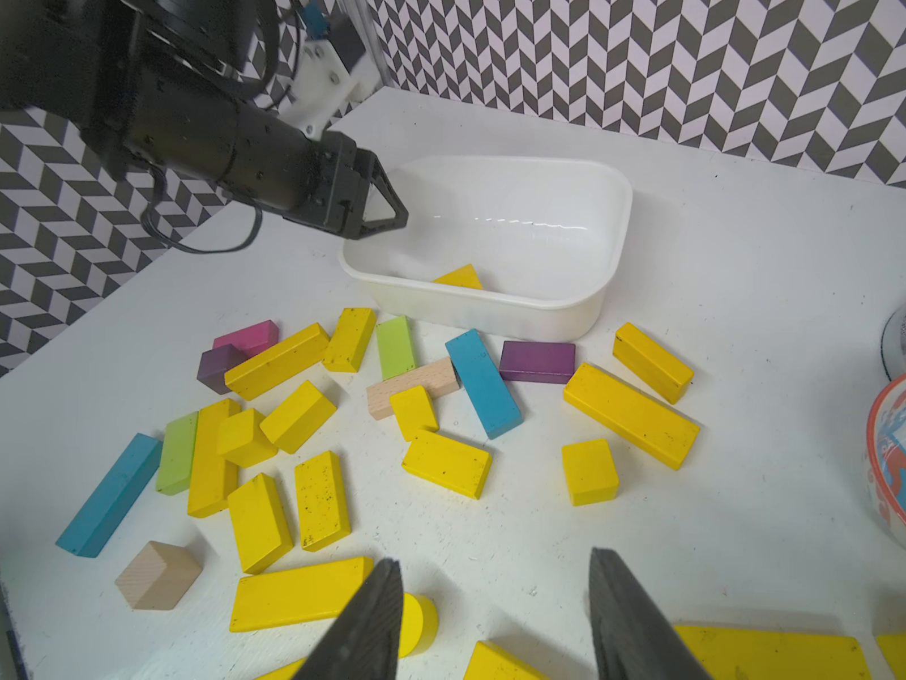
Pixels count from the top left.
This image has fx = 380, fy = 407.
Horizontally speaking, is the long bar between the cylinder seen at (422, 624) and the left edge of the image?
No.
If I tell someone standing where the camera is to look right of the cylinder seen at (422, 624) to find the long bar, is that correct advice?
Yes.
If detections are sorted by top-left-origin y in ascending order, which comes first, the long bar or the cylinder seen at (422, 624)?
The long bar.
